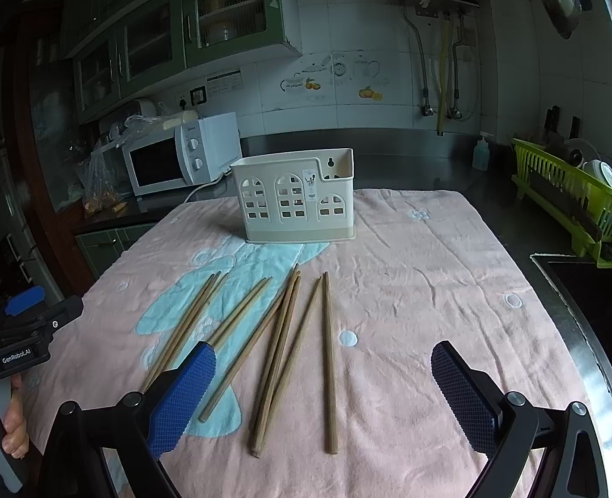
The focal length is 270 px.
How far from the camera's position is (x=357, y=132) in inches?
41.72

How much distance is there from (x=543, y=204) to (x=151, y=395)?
2.599 ft

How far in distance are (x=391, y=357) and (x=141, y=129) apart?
3.740 feet

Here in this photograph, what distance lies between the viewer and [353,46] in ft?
2.85

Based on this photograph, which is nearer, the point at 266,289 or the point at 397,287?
the point at 397,287

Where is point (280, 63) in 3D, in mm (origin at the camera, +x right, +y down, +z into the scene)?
(-124, -813, 954)

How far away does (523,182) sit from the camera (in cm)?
55.8

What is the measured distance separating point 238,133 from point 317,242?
2.864 feet

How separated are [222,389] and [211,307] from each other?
0.440 ft

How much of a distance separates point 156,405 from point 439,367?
0.11m

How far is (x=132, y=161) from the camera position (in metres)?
0.92

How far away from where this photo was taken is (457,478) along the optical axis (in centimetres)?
12.2

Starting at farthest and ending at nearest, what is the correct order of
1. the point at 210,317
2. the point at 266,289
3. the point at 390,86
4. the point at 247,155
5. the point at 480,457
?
the point at 247,155 > the point at 390,86 > the point at 266,289 > the point at 210,317 > the point at 480,457

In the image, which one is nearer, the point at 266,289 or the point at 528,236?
the point at 266,289

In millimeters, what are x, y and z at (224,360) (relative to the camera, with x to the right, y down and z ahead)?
(-90, 119, 261)

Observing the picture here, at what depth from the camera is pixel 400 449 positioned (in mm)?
159

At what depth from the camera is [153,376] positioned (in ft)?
0.80

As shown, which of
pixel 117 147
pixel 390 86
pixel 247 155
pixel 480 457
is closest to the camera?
pixel 480 457

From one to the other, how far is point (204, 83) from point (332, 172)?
1038 millimetres

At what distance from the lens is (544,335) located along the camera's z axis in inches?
8.26

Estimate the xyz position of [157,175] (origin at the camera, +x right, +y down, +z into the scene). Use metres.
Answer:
(-0.603, -0.307, 0.934)

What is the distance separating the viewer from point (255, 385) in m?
0.23

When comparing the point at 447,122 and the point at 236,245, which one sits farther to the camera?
the point at 447,122
